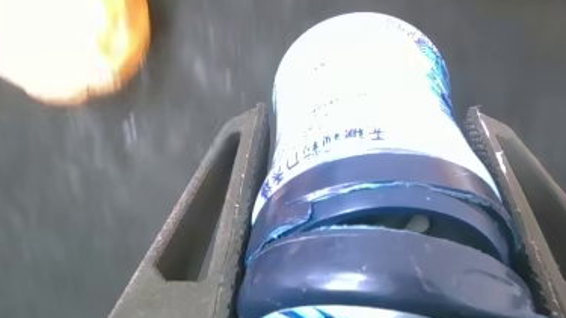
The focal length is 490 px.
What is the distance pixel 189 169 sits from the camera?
0.915 ft

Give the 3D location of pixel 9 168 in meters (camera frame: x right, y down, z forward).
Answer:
(-0.158, 0.005, 0.299)

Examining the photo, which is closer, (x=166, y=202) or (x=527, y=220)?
(x=527, y=220)

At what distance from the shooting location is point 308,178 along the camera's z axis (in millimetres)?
81

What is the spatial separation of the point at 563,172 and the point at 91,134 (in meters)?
0.256

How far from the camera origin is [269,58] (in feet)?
0.834

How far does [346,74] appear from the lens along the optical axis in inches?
4.05

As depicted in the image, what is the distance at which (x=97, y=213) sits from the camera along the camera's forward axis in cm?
29.7

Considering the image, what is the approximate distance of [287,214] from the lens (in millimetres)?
79

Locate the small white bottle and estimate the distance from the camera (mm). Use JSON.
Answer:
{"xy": [361, 131], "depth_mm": 85}

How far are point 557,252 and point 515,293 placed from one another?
0.84 inches

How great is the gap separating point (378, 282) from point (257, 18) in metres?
0.209

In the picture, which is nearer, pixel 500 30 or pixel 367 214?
pixel 367 214

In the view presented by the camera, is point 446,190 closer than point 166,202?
Yes

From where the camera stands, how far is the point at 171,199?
286 millimetres

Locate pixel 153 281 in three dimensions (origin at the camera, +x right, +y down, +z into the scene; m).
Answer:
(-0.020, 0.019, 0.078)

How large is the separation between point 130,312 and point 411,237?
42mm

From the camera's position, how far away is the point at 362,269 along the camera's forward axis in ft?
0.207
